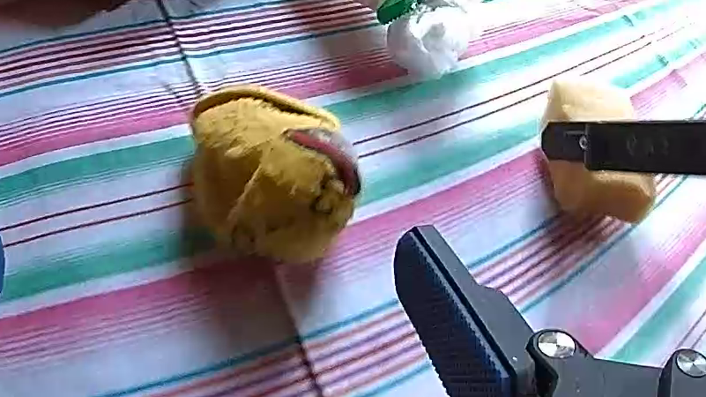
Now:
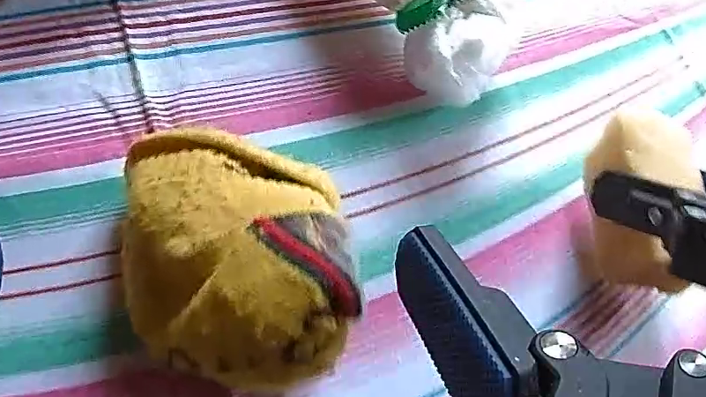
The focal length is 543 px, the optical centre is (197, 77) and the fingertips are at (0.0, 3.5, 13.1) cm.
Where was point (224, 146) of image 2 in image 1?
[259, 95]
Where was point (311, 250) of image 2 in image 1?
[322, 144]
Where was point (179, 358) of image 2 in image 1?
[240, 234]
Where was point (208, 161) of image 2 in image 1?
[249, 103]
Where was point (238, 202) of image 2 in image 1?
[272, 123]
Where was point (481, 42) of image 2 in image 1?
[443, 25]
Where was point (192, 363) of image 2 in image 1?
[250, 236]
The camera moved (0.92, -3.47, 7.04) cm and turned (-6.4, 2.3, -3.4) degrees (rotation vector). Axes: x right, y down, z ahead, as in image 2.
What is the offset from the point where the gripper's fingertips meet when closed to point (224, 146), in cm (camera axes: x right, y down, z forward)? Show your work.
In image 1: (259, 95)
Lens distortion: small
Without the rotation = (259, 95) rotated by (6.4, -2.3, 3.4) degrees = (238, 37)
Disparity in y = 37 - 146 = -109 px
Pixels from centre = 37 - 77 = -40 px
Depth = (focal length * move down - pixels from centre * move ahead) / disparity = (543 * (-3.47) - (-40) * 7.04) / (-109) = (-1884.21 - (-281.6)) / (-109) = -1602.61 / (-109) = 14.7 cm
Right of the camera = (x - centre x) * depth / focal length = (224 - 197) * 14.7 / 543 = 0.7 cm
Down from the camera = (y - centre y) * depth / focal length = (146 - 77) * 14.7 / 543 = 1.9 cm
From the fingertips = (right, down, depth) - fingertips = (0.7, 1.9, 14.7) - (0.0, 3.5, 13.1) = (0.7, -1.6, 1.6) cm
Would closing now pinch that exact spot? no
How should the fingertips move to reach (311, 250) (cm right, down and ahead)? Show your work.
In image 1: (322, 144)
Lens distortion: small
Without the rotation = (322, 144) rotated by (6.4, -2.3, 3.4) degrees = (296, 89)
Disparity in y = 89 - 250 = -161 px
Pixels from centre = 89 - 77 = 12 px
Depth = (focal length * move down - pixels from centre * move ahead) / disparity = (543 * (-3.47) - 12 * 7.04) / (-161) = (-1884.21 - 84.48) / (-161) = -1968.69 / (-161) = 12.2 cm
Right of the camera ~ 2.7 cm
Down from the camera ~ 4.1 cm
From the fingertips = (right, down, depth) - fingertips = (2.7, 4.1, 12.2) - (0.0, 3.5, 13.1) = (2.7, 0.6, -0.9) cm
Would closing now pinch that exact spot? maybe
